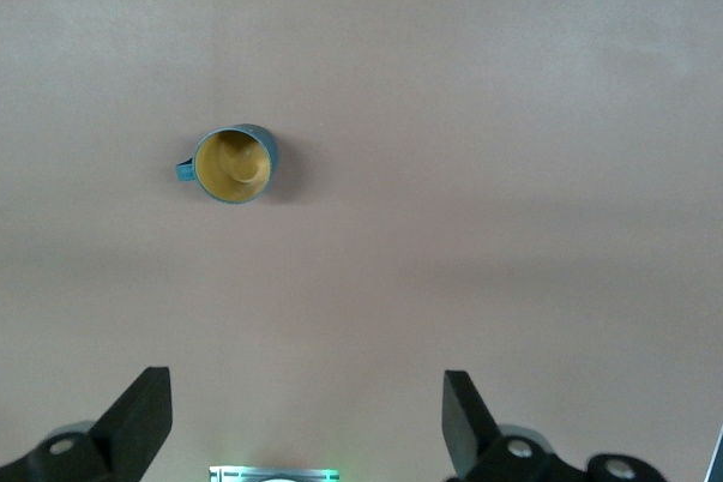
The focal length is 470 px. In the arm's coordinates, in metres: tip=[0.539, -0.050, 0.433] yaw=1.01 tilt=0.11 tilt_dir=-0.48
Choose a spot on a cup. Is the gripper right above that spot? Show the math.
Cup: at (234, 162)
Spot straight below the gripper: (327, 180)
Error right in the image ≈ -0.116 m
Error up in the image ≈ 0.024 m
Image right, in the arm's axes = (cos(yaw), sin(yaw)) = (cos(1.01), sin(1.01)) = (0.532, 0.847)
Image up, in the arm's axes = (-sin(yaw), cos(yaw)) = (-0.847, 0.532)
Move = error right * image right + error up * image up = -0.116 * (0.532, 0.847) + 0.024 * (-0.847, 0.532) = (-0.082, -0.085) m
Goal = tip + move = (0.539, -0.050) + (-0.082, -0.085) = (0.457, -0.135) m
Length of the move = sqrt((-0.082)^2 + (-0.085)^2) = 0.118 m
Lined up (within 0.02 m)? 0.118 >= 0.02, so no
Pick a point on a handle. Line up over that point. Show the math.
Handle: at (186, 174)
Spot straight below the gripper: (327, 180)
Error right in the image ≈ -0.153 m
Error up in the image ≈ 0.021 m
Image right, in the arm's axes = (cos(yaw), sin(yaw)) = (cos(1.01), sin(1.01)) = (0.532, 0.847)
Image up, in the arm's axes = (-sin(yaw), cos(yaw)) = (-0.847, 0.532)
Move = error right * image right + error up * image up = -0.153 * (0.532, 0.847) + 0.021 * (-0.847, 0.532) = (-0.099, -0.118) m
Goal = tip + move = (0.539, -0.050) + (-0.099, -0.118) = (0.440, -0.168) m
Length of the move = sqrt((-0.099)^2 + (-0.118)^2) = 0.154 m
Lined up already (within 0.02 m)? 0.154 >= 0.02, so no
